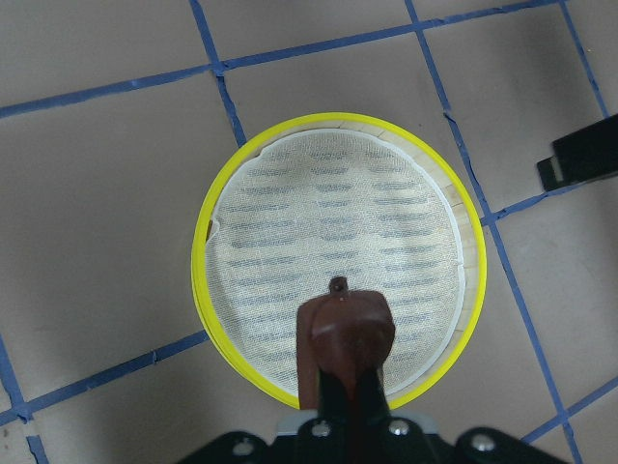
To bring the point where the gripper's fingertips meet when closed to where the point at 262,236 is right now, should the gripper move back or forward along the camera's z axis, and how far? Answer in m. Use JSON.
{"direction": "forward", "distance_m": 0.182}

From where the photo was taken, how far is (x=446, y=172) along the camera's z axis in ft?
1.154

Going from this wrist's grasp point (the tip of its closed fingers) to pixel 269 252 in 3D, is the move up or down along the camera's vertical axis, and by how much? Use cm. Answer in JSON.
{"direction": "up", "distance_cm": 4.3}

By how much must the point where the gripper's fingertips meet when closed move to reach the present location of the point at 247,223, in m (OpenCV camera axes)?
(-0.061, -0.065, 0.178)

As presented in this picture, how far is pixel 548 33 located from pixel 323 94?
0.337 m

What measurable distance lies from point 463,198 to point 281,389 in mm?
199

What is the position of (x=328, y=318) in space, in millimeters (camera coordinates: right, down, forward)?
(6, 28, 146)

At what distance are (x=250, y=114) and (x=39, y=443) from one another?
0.337m

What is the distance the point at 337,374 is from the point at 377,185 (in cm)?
24.7

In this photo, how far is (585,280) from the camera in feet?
1.787

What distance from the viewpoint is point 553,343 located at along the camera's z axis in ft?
1.698

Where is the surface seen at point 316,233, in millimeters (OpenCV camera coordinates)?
(4, 0, 353)

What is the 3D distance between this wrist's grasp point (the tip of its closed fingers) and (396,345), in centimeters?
20.6

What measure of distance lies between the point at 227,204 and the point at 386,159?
0.442 ft

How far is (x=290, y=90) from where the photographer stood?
460 mm

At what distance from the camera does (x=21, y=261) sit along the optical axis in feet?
1.207

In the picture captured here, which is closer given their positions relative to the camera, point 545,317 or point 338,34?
point 338,34

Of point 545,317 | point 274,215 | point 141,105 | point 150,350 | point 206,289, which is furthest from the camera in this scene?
point 545,317

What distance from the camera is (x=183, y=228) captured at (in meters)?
0.410

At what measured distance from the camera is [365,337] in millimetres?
143

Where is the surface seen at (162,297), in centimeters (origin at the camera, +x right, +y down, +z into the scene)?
(-13.2, 5.6, 39.7)

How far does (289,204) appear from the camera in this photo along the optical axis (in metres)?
0.349

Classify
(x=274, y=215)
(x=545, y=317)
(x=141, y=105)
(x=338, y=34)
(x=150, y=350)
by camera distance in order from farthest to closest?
(x=545, y=317) → (x=338, y=34) → (x=141, y=105) → (x=150, y=350) → (x=274, y=215)

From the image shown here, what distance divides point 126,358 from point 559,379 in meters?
0.465

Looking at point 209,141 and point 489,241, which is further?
point 489,241

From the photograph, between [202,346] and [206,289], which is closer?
[206,289]

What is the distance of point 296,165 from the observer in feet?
1.152
